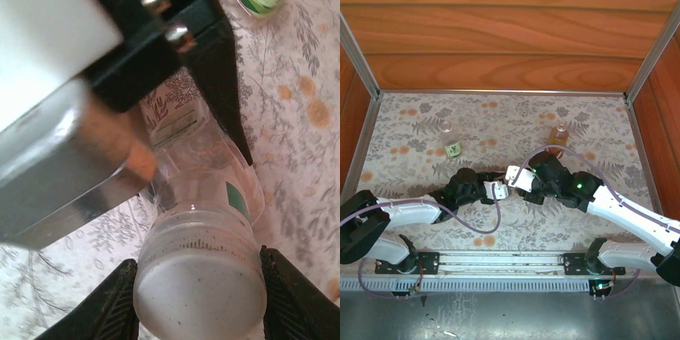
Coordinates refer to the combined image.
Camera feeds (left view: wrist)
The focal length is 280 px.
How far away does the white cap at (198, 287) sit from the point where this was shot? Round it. 8 cm
